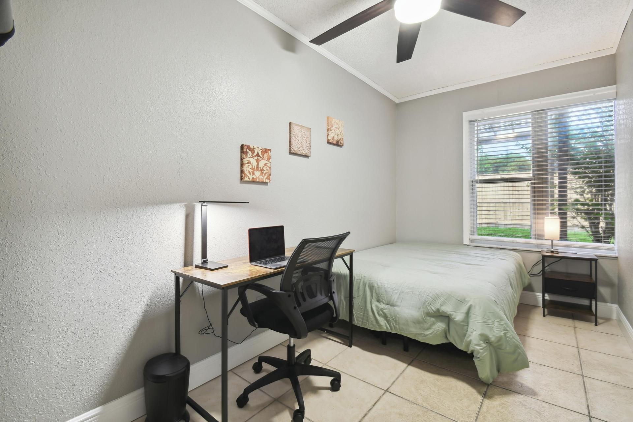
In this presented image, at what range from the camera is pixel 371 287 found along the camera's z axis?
2260 millimetres

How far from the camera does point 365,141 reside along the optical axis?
3.61 meters

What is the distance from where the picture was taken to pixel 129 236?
1.58 meters

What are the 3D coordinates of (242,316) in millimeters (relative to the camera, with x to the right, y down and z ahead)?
(-556, 788, 2158)

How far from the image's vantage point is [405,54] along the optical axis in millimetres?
2398

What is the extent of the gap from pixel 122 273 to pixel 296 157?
62.5 inches

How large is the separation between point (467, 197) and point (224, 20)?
3.35 m

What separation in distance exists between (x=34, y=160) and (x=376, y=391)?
7.06ft

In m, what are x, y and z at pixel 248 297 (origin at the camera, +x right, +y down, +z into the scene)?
(-0.52, 0.66, 2.22)

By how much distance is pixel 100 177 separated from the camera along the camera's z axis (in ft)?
4.81

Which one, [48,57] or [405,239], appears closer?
[48,57]

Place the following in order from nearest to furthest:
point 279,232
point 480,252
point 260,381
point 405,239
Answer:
point 260,381 → point 279,232 → point 480,252 → point 405,239

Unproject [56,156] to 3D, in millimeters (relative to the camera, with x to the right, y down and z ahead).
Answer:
(-1203, -251, 1334)

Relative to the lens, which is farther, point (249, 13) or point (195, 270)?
point (249, 13)

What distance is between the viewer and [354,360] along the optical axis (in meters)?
2.12

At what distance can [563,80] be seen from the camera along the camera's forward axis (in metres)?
3.16

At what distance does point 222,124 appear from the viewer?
203 centimetres

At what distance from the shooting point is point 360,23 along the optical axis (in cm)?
199

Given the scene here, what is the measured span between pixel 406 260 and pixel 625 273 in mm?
1915

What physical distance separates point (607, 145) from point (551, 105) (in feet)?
2.23

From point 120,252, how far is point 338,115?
2.39 meters

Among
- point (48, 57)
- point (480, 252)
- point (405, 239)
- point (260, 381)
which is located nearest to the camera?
point (48, 57)

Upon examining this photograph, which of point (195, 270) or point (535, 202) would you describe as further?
point (535, 202)
